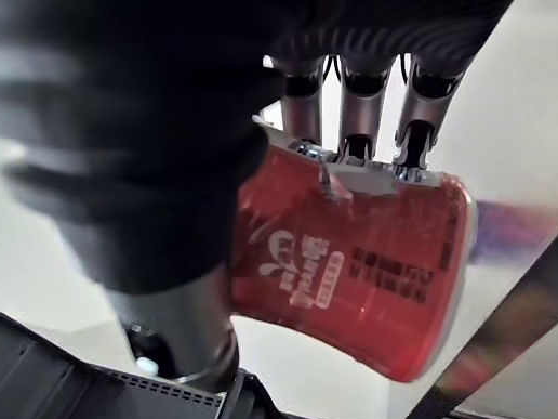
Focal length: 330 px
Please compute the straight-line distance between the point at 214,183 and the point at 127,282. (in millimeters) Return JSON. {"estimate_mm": 29}
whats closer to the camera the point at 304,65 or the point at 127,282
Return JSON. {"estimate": "point at 127,282"}
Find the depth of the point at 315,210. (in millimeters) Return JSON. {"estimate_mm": 95}
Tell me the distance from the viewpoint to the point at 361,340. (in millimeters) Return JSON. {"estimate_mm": 92}
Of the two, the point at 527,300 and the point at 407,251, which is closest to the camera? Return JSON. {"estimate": "point at 407,251"}
